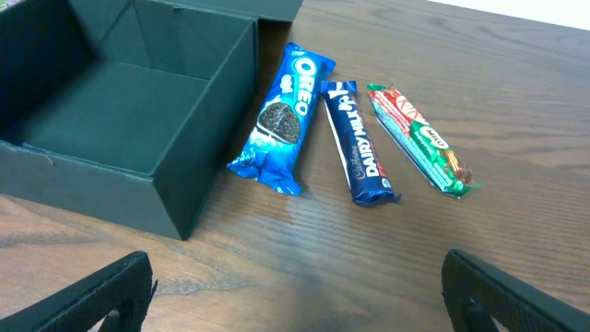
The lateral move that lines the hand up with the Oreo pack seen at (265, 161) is 2 cm to the left.
